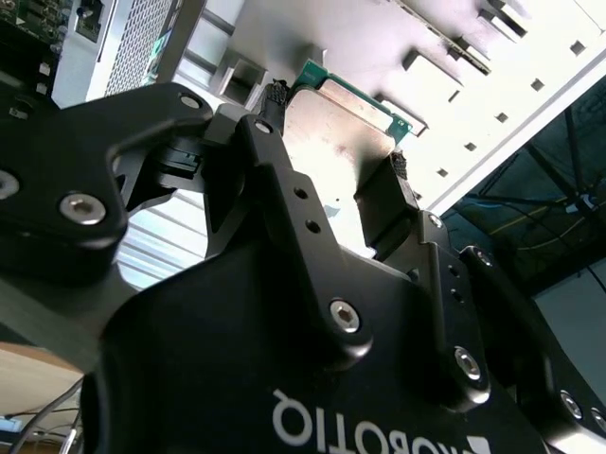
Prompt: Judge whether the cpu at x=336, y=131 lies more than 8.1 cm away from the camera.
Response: Yep.

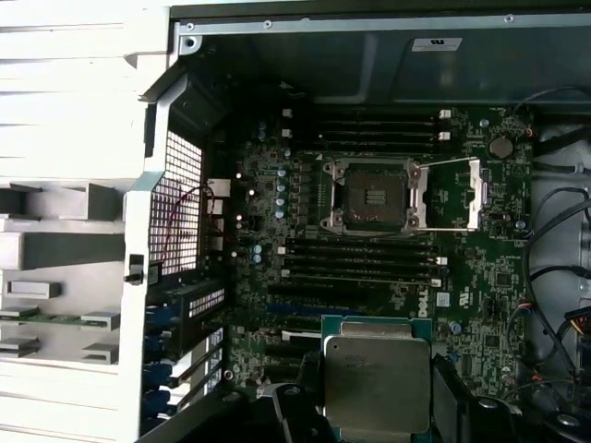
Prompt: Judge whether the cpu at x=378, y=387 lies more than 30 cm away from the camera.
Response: Nope.

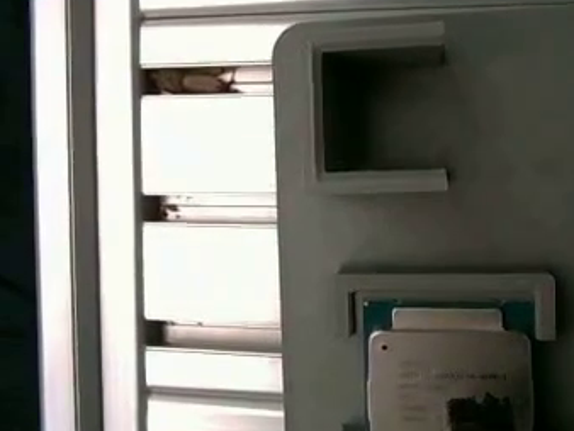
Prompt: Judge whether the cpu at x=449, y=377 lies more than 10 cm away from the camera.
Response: Yep.

